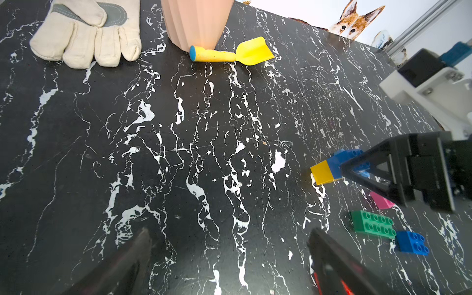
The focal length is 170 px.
To carry the long green brick at x=371, y=223 over to the yellow toy shovel, should the arm head toward the left side of the frame? Answer: Yes
Sorting the yellow toy shovel and the long green brick at x=371, y=223 by pixel x in ascending order, which comes first, the yellow toy shovel or the long green brick at x=371, y=223? Answer: The yellow toy shovel
Which side of the gripper, from the camera's view, would a correct description put the yellow brick at x=320, y=170 on, right or left? Answer: Right
